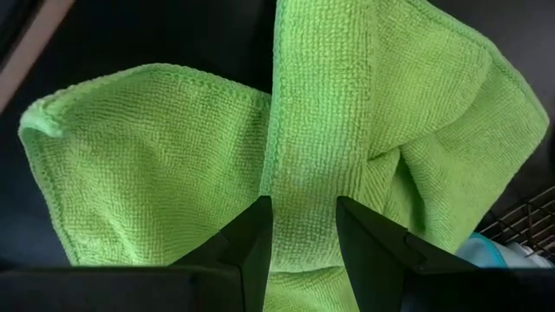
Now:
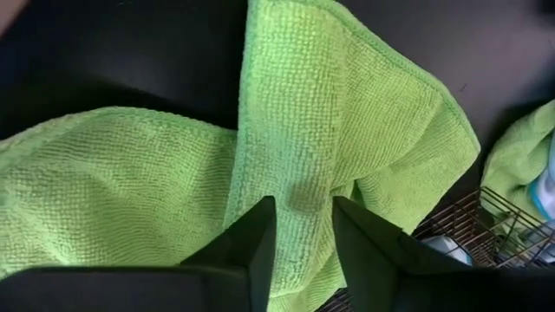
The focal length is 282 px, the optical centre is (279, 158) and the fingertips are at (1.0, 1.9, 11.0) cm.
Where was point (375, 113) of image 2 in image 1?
[416, 74]
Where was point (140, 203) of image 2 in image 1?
[184, 174]
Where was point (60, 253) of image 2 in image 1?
[112, 214]
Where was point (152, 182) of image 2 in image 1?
[194, 151]
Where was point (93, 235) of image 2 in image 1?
[140, 197]
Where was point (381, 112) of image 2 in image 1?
[422, 73]
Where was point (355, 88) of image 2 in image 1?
[392, 48]
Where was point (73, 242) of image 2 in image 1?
[123, 201]
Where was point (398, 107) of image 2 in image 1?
[441, 67]
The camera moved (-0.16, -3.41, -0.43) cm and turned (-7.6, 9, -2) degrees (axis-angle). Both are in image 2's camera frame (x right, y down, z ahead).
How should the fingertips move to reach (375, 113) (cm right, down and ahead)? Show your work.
Match in image 1: (416, 74)
Lens distortion: small
Corrected for the turn = (416, 74) rotated by (7.6, -9, 2) degrees = (373, 42)
Parallax in y = 42 - 113 = -71 px
Pixels from centre = 42 - 158 = -116 px
Depth = (focal length * move down - pixels from centre * move ahead) / parallax = (282 * (-3.41) - (-116) * (-0.43)) / (-71) = (-961.62 - 49.88) / (-71) = -1011.5 / (-71) = 14.2 cm
Right of the camera = (x - centre x) * depth / focal length = (375 - 279) * 14.2 / 282 = 4.8 cm
Down from the camera = (y - centre y) * depth / focal length = (113 - 158) * 14.2 / 282 = -2.3 cm
From the fingertips = (right, down, depth) - fingertips = (4.8, -2.3, 14.2) - (1.0, 1.9, 11.0) = (3.8, -4.2, 3.2) cm
Between the fingers? no
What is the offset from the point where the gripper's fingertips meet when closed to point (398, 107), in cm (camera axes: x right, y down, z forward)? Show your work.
Match in image 1: (441, 67)
Lens distortion: small
Corrected for the turn = (441, 67) rotated by (7.6, -9, 2) degrees = (396, 37)
Parallax in y = 37 - 107 = -70 px
Pixels from centre = 37 - 158 = -121 px
Depth = (focal length * move down - pixels from centre * move ahead) / parallax = (282 * (-3.41) - (-121) * (-0.43)) / (-70) = (-961.62 - 52.03) / (-70) = -1013.65 / (-70) = 14.5 cm
Right of the camera = (x - centre x) * depth / focal length = (398 - 279) * 14.5 / 282 = 6.1 cm
Down from the camera = (y - centre y) * depth / focal length = (107 - 158) * 14.5 / 282 = -2.6 cm
From the fingertips = (right, down, depth) - fingertips = (6.1, -2.6, 14.5) - (1.0, 1.9, 11.0) = (5.1, -4.5, 3.5) cm
Between the fingers? no
